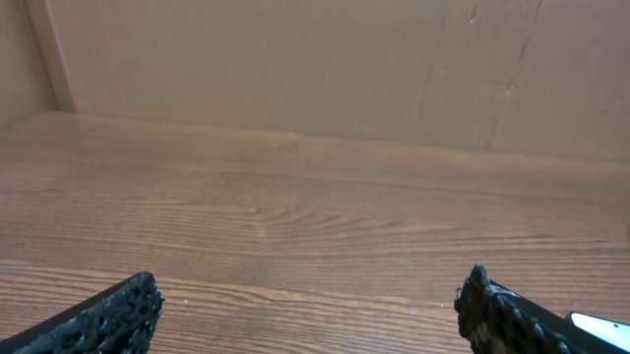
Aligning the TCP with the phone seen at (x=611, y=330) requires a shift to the right.
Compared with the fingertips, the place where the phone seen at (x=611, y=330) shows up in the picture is lower.
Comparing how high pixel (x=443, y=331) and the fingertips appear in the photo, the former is lower.
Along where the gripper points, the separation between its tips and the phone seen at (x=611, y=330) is 119 mm.
